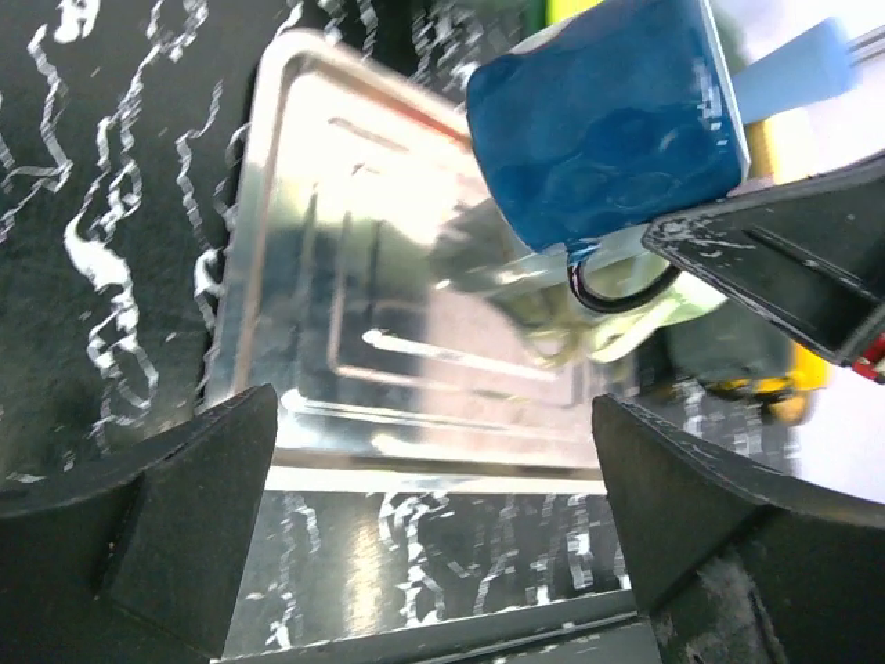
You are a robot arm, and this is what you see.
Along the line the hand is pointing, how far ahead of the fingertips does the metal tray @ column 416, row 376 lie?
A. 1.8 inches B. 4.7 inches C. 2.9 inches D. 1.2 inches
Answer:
B
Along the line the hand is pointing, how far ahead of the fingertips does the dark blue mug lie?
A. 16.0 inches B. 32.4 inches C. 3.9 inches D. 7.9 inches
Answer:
C
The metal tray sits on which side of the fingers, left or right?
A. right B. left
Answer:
B
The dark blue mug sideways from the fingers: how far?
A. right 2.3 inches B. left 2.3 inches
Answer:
A
